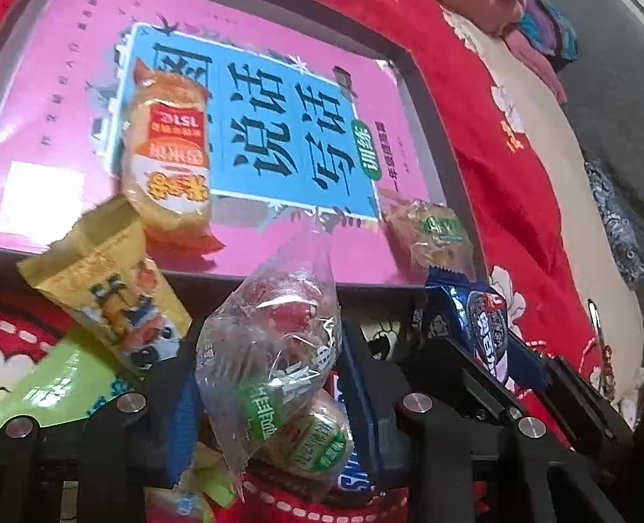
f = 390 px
I'm trying to tell which is farther from the camera, pixel <0, 90> or pixel <66, 403>. pixel <0, 90>
Can you tell me which is farther away, the yellow packet at <112, 289> or pixel <453, 334>? pixel <453, 334>
